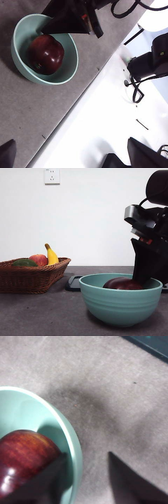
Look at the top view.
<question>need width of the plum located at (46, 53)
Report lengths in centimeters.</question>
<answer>6.3 centimeters</answer>
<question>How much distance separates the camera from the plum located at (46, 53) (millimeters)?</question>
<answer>305 millimeters</answer>
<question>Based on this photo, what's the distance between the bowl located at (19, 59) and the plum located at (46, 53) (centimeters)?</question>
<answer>5.2 centimeters</answer>
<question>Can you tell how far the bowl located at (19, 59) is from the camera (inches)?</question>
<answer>10.6 inches</answer>
